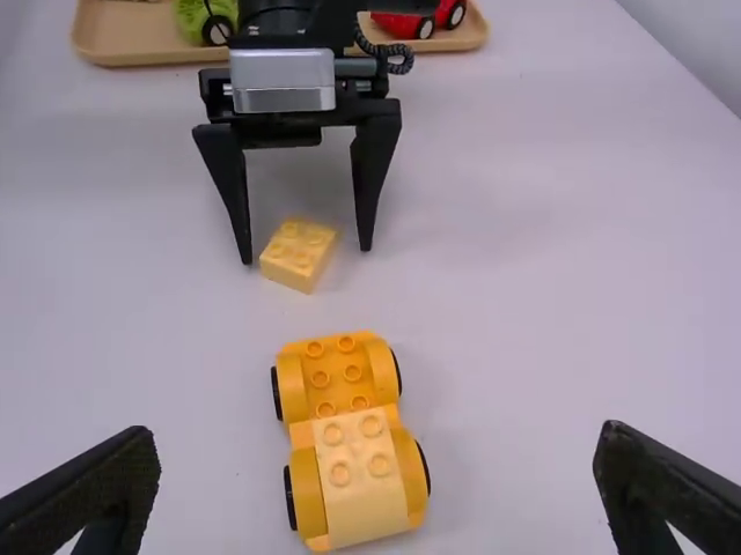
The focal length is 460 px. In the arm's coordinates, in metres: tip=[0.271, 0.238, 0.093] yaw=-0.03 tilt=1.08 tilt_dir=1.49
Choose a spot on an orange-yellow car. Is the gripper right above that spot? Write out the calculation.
Orange-yellow car: at (339, 377)
Spot straight below the gripper: (350, 522)
Error right in the picture ≈ -0.006 m
Error up in the picture ≈ 0.065 m
Picture right, in the arm's axes = (cos(yaw), sin(yaw)) = (cos(-0.03), sin(-0.03)) = (1.000, -0.030)
Picture up, in the arm's axes = (-sin(yaw), cos(yaw)) = (0.030, 1.000)
Move = error right · picture right + error up · picture up = -0.006 · (1.000, -0.030) + 0.065 · (0.030, 1.000) = (-0.004, 0.065) m
Target = tip + move = (0.271, 0.238) + (-0.004, 0.065) = (0.267, 0.303) m
Distance to move = √((-0.004)² + 0.065²) = 0.065 m
Lined up (within 0.02 m)? 0.065 ≥ 0.02, so no
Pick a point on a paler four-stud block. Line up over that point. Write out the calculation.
Paler four-stud block: at (360, 503)
Spot straight below the gripper: (350, 522)
Error right in the picture ≈ 0.004 m
Error up in the picture ≈ 0.006 m
Picture right, in the arm's axes = (cos(yaw), sin(yaw)) = (cos(-0.03), sin(-0.03)) = (1.000, -0.030)
Picture up, in the arm's axes = (-sin(yaw), cos(yaw)) = (0.030, 1.000)
Move = error right · picture right + error up · picture up = 0.004 · (1.000, -0.030) + 0.006 · (0.030, 1.000) = (0.004, 0.006) m
Target = tip + move = (0.271, 0.238) + (0.004, 0.006) = (0.275, 0.244) m
Distance to move = √(0.004² + 0.006²) = 0.007 m
Lined up before moving (within 0.02 m)? 0.007 < 0.02, so yes
